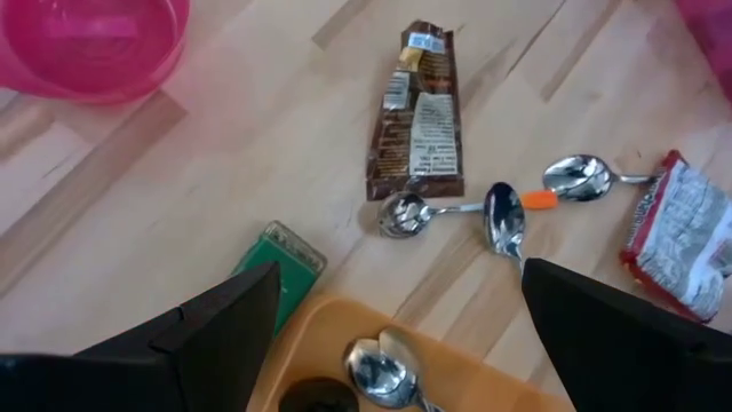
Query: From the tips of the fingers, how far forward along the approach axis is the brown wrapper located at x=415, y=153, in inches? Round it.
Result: ~7 in
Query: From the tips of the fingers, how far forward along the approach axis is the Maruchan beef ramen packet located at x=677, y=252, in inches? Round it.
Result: ~8 in
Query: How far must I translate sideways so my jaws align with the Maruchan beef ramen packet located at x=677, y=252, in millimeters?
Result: right by 257 mm
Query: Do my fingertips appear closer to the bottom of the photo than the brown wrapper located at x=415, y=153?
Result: yes
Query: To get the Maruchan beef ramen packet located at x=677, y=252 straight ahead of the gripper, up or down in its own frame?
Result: down
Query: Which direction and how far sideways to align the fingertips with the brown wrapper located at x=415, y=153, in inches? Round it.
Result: right by 1 in
